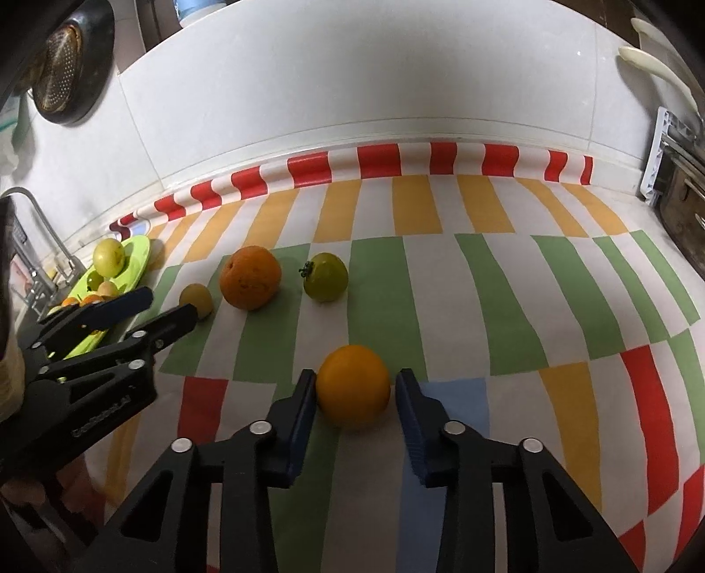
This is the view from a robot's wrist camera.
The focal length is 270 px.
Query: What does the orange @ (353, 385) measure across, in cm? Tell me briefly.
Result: About 3.1 cm across.
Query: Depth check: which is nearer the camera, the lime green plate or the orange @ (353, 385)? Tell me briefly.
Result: The orange, it seems.
